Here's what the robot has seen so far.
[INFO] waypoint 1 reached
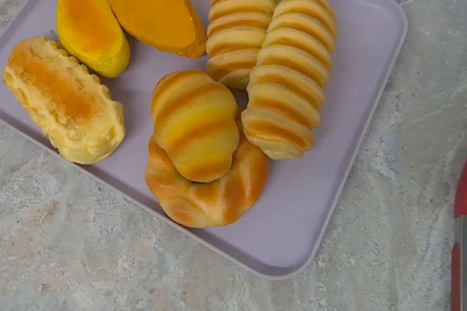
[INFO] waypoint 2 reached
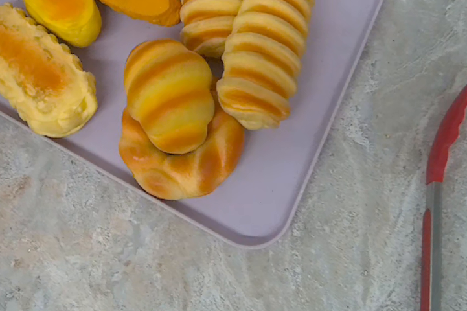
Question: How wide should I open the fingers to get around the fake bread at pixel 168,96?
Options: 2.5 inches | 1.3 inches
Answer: 2.5 inches

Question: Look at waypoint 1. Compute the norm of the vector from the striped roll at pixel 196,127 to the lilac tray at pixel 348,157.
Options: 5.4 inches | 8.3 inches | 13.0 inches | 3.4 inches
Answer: 5.4 inches

